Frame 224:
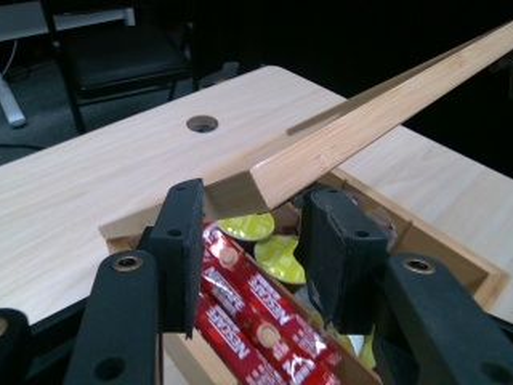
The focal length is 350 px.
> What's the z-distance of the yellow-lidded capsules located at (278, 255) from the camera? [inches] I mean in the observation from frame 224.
Roughly 11.0 inches
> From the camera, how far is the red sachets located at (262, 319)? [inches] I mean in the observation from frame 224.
Roughly 9.3 inches
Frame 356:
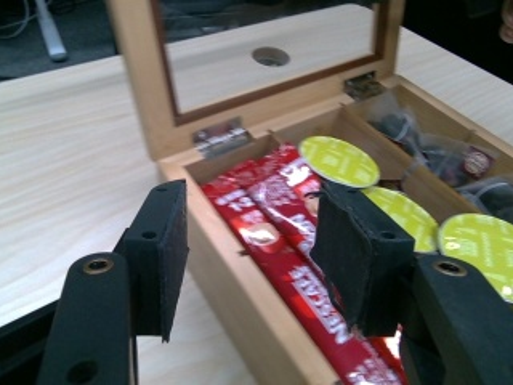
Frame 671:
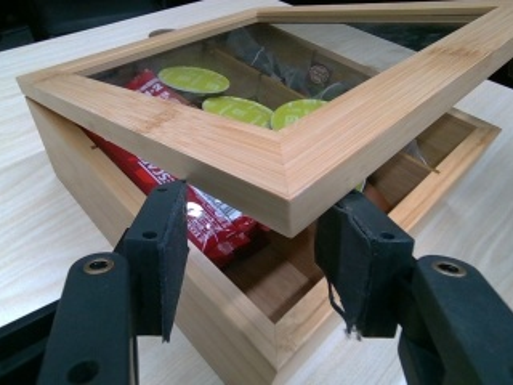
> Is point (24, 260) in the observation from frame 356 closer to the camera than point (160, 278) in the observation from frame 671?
No
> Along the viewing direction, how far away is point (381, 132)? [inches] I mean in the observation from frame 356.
Roughly 10.5 inches
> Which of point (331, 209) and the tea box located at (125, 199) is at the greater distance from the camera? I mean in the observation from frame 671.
The tea box located at (125, 199)
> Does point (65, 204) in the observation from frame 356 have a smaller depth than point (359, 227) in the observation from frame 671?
No
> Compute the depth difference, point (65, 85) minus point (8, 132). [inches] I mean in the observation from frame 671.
Roughly -4.5 inches
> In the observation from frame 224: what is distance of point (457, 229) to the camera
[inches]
Roughly 16.8 inches
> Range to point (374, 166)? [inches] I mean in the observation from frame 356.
Roughly 9.3 inches
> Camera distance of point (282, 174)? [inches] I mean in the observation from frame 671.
Roughly 3.3 inches
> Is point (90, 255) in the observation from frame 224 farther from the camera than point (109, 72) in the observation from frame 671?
Yes
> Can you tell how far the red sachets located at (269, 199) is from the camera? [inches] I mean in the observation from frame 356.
Roughly 7.8 inches
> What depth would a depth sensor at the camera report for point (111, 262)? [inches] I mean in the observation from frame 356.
Roughly 2.7 inches
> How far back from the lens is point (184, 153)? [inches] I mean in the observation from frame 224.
Roughly 18.9 inches
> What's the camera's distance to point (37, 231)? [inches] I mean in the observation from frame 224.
Roughly 14.1 inches
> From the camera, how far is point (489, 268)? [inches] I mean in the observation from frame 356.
Roughly 7.3 inches
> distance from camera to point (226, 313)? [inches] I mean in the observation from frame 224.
Roughly 9.5 inches
